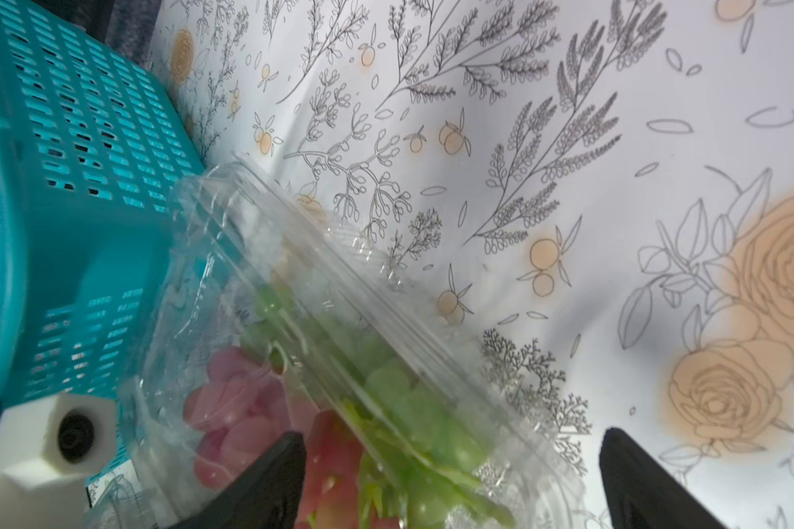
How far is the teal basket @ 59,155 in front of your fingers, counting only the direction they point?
approximately 10.6 centimetres
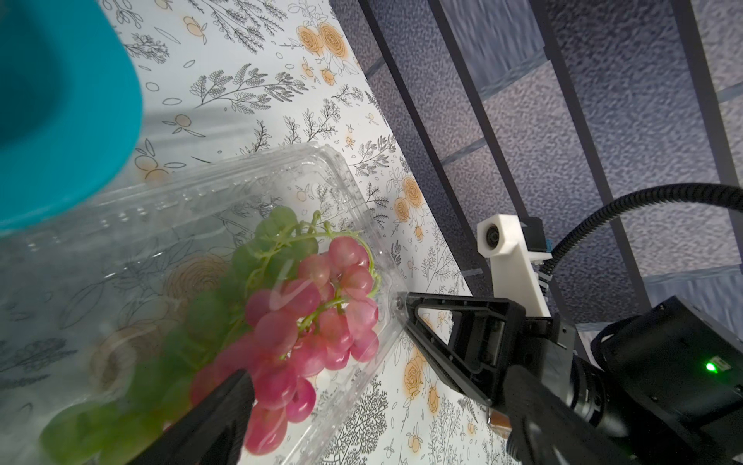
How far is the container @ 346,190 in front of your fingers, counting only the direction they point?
approximately 18.9 centimetres
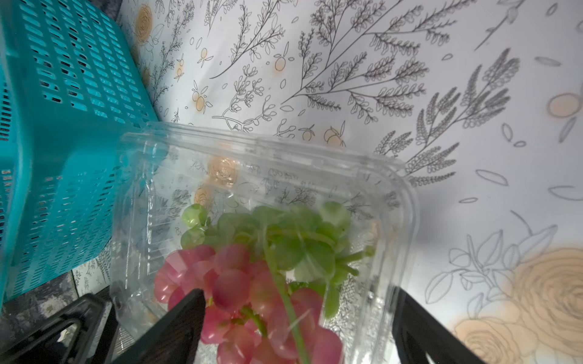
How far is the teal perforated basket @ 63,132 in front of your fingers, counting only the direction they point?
approximately 7.2 centimetres
